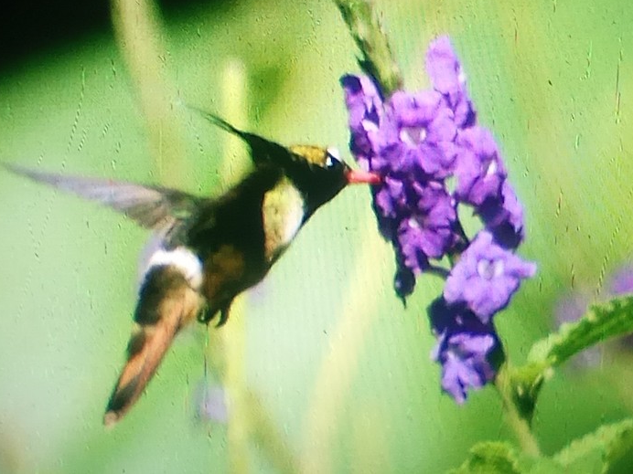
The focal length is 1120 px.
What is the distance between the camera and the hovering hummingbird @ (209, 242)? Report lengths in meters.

0.200

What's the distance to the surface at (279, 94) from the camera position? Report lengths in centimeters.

19.4

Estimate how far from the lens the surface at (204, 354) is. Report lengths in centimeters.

20.4

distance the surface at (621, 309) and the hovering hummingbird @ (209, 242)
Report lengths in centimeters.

7.6

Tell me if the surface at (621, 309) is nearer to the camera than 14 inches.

yes

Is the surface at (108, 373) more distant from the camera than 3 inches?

yes

